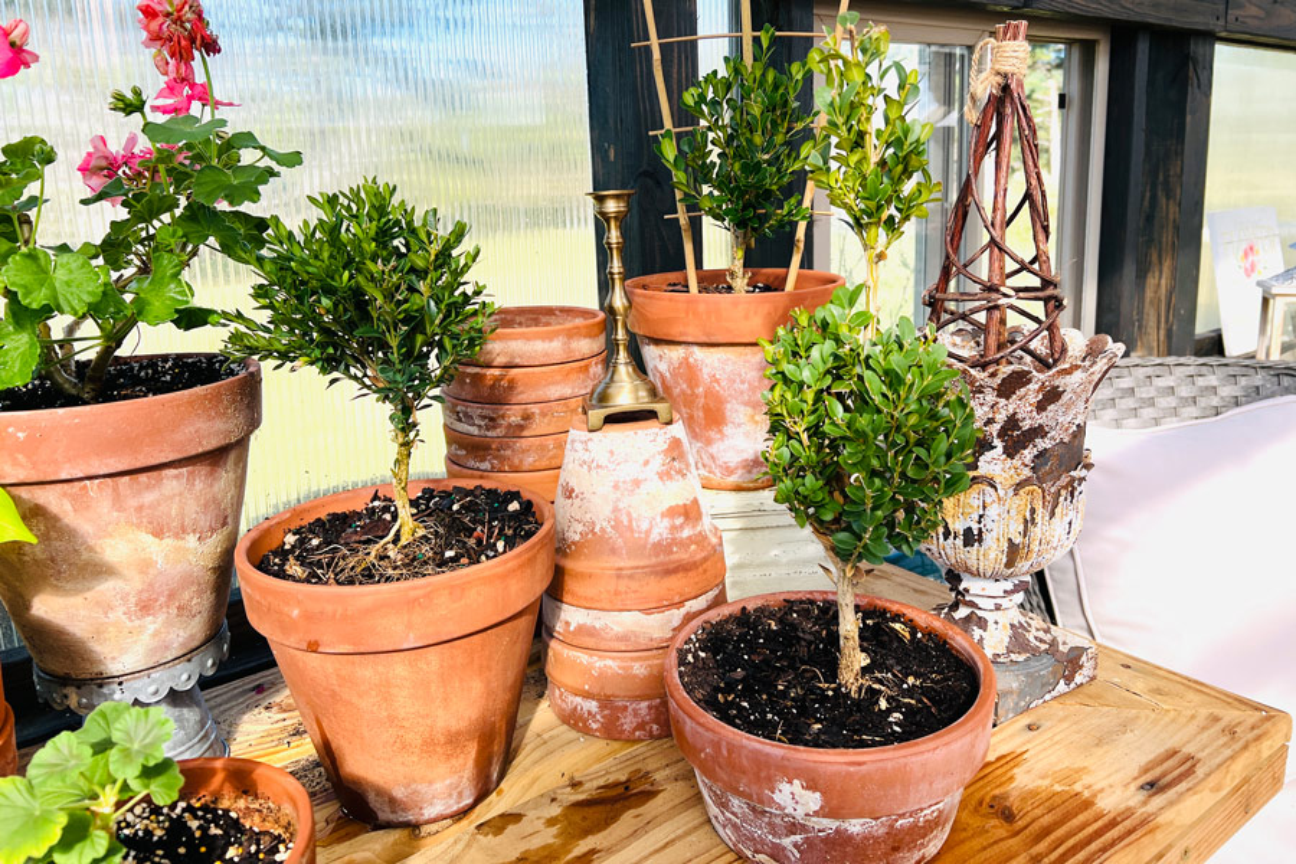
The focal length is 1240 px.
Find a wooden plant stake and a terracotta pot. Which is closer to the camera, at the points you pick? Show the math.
Wooden plant stake: at (995, 252), depth ≈ 86.6 cm
Terracotta pot: at (405, 667), depth ≈ 75.7 cm
Comparison: 75.7 < 86.6
Closer: terracotta pot
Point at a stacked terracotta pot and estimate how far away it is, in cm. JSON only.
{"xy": [625, 576], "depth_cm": 87.3}
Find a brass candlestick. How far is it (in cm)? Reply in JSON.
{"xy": [619, 365], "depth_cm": 89.9}
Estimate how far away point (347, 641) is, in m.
0.741
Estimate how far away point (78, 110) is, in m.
0.927
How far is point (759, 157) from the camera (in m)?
1.035
